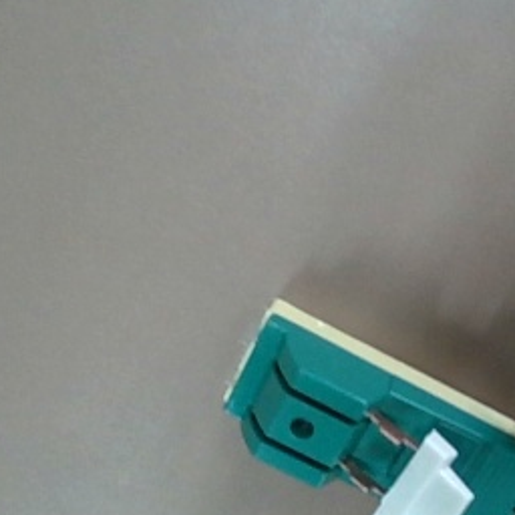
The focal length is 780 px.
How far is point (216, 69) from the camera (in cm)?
27.9
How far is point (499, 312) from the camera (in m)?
0.30
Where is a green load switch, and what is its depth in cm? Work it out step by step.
Location: (330, 409)
Edges: (360, 488), (419, 373)
Apparent size = √((419 - 360)² + (488 - 373)²) = 129 px
Physical size ≈ 4.9 cm
Distance from the camera = focal length · physical size / apparent size = 780 · 4.9 / 129 = 29.6 cm
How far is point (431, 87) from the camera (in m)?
0.27
